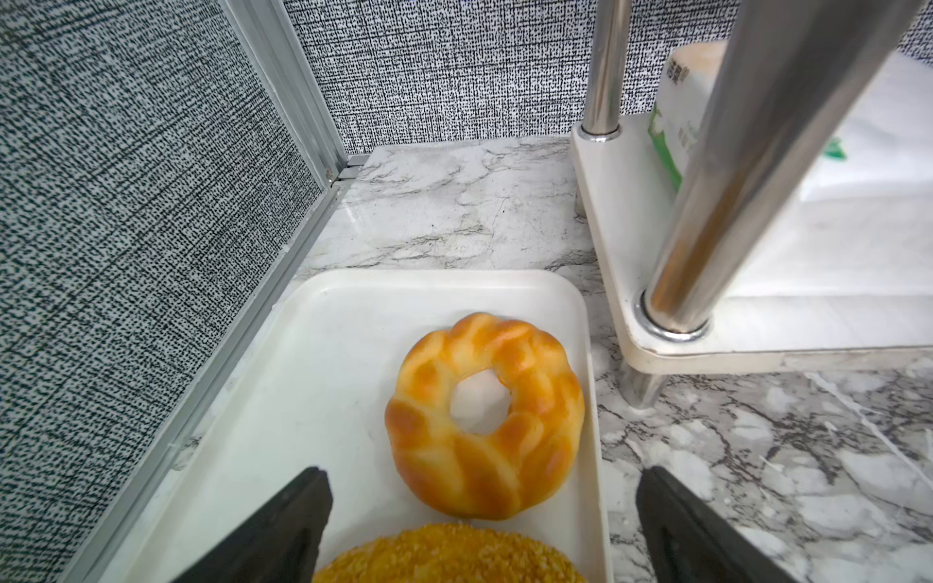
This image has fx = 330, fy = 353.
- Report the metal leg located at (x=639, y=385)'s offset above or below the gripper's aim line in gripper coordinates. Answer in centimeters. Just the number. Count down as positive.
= 2.4
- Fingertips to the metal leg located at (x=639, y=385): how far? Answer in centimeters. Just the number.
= 10.8
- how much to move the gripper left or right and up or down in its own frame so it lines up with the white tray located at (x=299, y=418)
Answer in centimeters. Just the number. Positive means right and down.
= (-10.8, 6.4)
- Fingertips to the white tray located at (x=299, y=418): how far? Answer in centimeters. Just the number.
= 15.1
